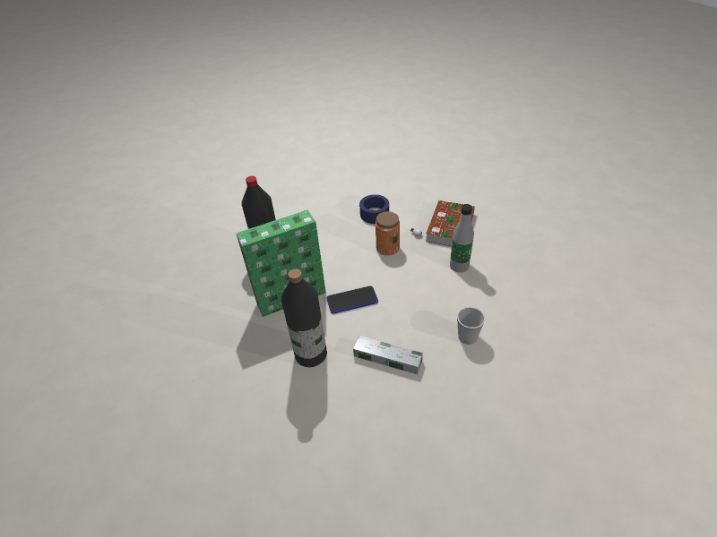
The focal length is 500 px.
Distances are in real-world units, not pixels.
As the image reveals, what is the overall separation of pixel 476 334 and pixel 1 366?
1298 millimetres

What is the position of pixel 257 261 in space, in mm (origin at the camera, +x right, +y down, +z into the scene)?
(-264, -18, 1312)

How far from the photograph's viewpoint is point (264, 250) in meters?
1.297

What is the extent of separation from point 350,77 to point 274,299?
1559mm

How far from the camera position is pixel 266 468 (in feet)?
3.732

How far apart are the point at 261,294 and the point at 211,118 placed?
4.168ft

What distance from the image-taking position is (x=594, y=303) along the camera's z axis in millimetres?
1428

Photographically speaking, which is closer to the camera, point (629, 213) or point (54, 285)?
point (54, 285)

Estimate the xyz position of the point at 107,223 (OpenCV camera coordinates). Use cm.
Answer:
(-90.3, -16.3, 180.3)

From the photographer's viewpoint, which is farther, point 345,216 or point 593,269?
point 345,216

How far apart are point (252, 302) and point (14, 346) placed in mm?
675

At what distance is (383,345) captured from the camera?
1321mm

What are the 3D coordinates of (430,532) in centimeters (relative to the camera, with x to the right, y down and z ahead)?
(14.8, 54.1, 102.6)

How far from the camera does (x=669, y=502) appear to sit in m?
1.043

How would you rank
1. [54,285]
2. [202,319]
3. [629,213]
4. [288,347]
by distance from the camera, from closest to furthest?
[288,347]
[202,319]
[54,285]
[629,213]

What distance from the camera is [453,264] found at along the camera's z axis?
1530 millimetres

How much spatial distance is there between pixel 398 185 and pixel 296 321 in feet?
2.840

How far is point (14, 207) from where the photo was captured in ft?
6.240

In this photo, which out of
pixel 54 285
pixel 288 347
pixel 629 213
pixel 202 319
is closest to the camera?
pixel 288 347

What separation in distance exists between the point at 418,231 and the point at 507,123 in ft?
2.739

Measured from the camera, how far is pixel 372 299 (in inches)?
57.92

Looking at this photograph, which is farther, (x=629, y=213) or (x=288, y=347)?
(x=629, y=213)

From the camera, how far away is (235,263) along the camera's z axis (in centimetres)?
162.1
